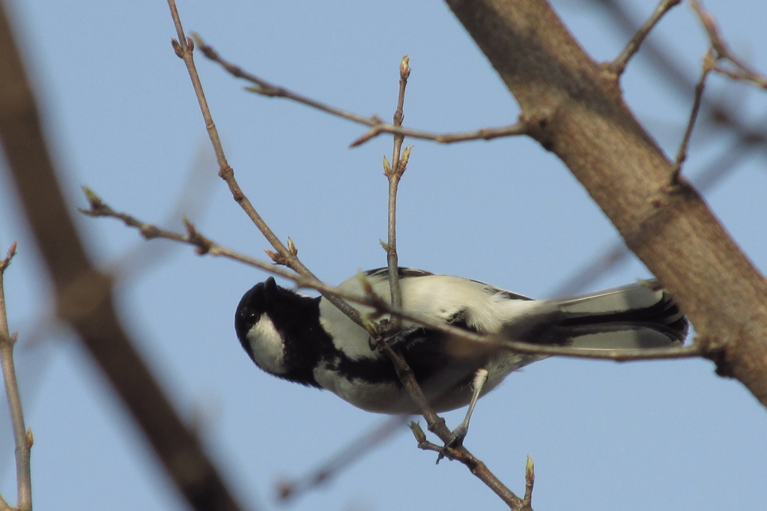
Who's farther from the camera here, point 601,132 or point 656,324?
Point 656,324
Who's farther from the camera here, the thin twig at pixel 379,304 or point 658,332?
Point 658,332
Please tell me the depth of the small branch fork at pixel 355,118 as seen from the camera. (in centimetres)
37.1 centimeters
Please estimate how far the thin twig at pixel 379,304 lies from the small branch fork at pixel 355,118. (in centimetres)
5.6 centimeters
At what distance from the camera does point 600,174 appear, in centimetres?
36.3 centimeters
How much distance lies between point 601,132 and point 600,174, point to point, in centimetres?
1.2 centimeters
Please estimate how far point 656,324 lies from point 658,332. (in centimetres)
0.4 centimeters
